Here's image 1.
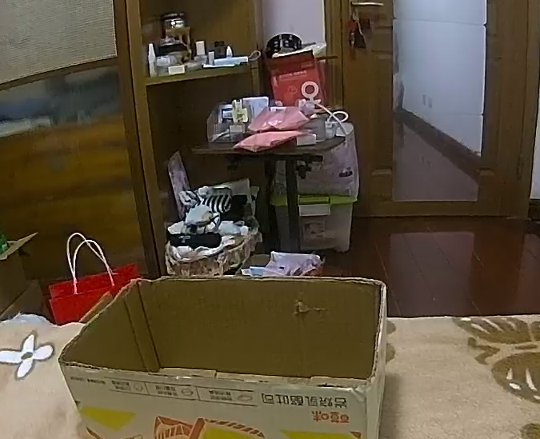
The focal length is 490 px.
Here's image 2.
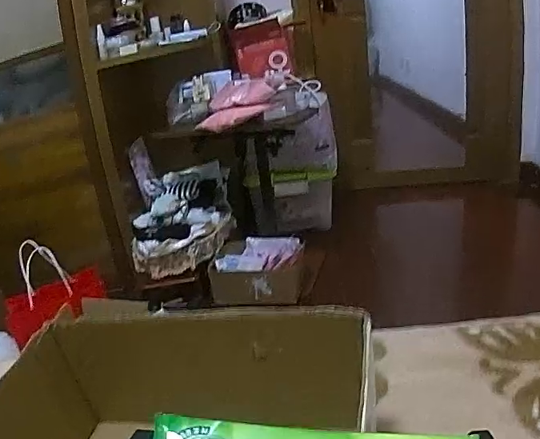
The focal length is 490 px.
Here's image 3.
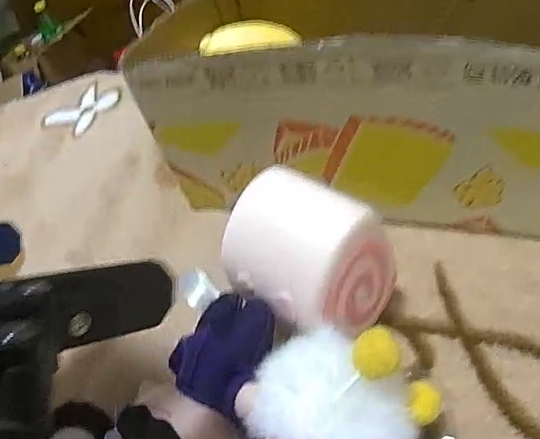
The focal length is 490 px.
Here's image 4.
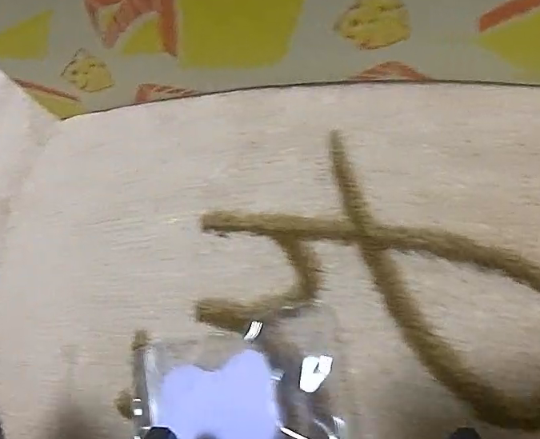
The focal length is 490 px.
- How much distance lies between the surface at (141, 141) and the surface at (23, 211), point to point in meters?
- 0.07 metres.
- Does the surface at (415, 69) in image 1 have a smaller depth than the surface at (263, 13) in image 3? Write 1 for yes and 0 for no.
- 0
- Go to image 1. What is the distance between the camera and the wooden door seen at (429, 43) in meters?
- 1.91 metres.
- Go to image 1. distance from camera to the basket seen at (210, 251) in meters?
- 1.41 metres.
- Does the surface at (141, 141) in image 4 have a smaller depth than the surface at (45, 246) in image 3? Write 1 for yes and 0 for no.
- 1
